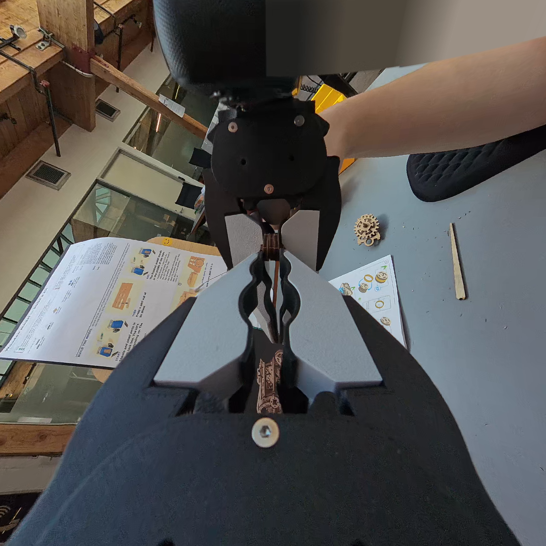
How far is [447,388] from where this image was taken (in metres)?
0.250

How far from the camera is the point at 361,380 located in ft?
0.211

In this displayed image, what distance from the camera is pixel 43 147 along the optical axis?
3.891 metres

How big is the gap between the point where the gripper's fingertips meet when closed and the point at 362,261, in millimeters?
303

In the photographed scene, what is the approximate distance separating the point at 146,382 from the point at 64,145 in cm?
599.9

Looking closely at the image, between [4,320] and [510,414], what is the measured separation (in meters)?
4.728

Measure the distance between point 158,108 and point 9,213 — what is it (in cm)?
282.1

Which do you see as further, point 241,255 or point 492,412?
point 492,412

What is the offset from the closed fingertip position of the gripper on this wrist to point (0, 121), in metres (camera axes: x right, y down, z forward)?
(-3.810, -2.103, 3.057)

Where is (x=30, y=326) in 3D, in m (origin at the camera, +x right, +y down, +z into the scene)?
(-0.510, 0.113, 0.481)

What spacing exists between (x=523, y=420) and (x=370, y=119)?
30.0cm

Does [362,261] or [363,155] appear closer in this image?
[363,155]

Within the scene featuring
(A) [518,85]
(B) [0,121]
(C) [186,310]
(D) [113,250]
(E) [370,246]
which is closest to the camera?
(C) [186,310]

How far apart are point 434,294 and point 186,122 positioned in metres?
5.113

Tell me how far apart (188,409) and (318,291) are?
0.206 feet

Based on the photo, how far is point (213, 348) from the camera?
0.074 metres

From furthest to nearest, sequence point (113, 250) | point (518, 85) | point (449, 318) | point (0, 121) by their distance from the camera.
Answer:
point (0, 121) > point (113, 250) > point (449, 318) > point (518, 85)

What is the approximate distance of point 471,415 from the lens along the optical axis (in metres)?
0.227

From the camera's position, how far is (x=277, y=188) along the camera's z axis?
145 millimetres

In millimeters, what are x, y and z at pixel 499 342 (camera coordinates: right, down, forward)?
(226, 69, 228)

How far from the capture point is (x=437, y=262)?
302 mm

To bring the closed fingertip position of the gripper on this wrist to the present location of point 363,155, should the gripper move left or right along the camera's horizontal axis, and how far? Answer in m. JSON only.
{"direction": "right", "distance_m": 0.095}

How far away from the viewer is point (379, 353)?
0.235ft

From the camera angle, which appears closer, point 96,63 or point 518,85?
point 518,85

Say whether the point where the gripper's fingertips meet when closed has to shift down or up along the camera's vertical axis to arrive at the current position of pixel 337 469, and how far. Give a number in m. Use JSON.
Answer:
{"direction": "down", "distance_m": 0.053}

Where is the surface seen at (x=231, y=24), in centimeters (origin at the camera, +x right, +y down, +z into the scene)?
(-1.1, -6.5, 6.0)

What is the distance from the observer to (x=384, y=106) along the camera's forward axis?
0.212 meters
